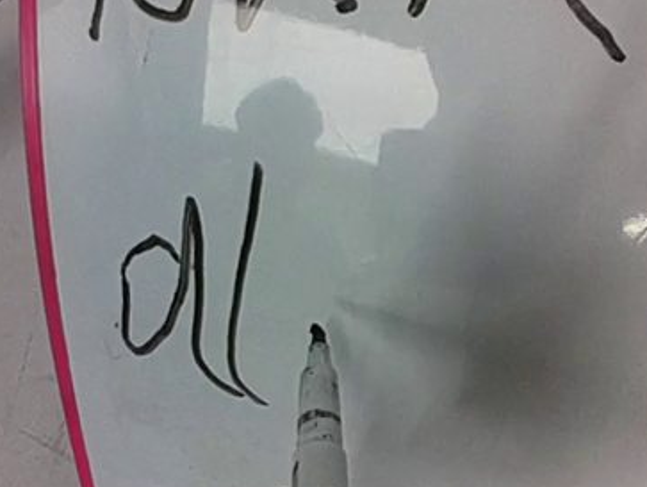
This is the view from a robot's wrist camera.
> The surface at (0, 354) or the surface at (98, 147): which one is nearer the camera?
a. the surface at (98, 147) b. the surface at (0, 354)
a
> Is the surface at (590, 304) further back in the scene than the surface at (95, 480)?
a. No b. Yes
a
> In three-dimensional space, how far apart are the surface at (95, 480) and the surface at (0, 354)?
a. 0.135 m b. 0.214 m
a
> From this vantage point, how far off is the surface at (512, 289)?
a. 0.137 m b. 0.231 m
a
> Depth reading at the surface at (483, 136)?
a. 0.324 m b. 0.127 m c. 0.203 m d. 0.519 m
b
